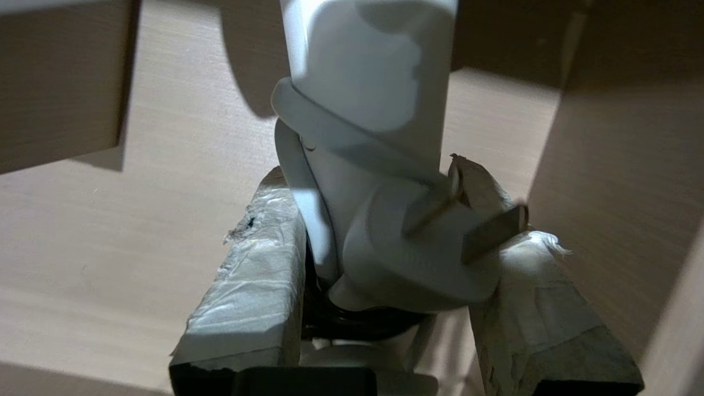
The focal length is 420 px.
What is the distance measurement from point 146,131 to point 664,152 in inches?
10.10

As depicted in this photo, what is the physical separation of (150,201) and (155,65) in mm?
81

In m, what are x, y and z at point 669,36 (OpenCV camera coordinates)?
(0.124, -0.063, 0.160)

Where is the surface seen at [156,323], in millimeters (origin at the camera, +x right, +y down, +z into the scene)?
(-129, 82, 266)

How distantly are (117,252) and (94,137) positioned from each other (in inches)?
2.96

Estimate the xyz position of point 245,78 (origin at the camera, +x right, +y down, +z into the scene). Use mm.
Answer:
(-64, -71, 242)

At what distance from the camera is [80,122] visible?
213mm

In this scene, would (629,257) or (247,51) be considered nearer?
(629,257)

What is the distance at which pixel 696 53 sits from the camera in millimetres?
146

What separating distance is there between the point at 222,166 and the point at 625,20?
22.3 centimetres

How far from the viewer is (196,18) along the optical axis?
23.3 centimetres

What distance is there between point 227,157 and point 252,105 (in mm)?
35

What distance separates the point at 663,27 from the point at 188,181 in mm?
249

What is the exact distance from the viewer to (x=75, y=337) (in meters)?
0.264

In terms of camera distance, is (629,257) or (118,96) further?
(118,96)

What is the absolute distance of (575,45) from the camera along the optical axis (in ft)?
0.733

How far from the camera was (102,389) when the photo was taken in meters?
0.273

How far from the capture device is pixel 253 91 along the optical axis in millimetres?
243

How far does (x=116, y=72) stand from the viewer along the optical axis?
0.753 feet

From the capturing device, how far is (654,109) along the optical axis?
16.0 cm
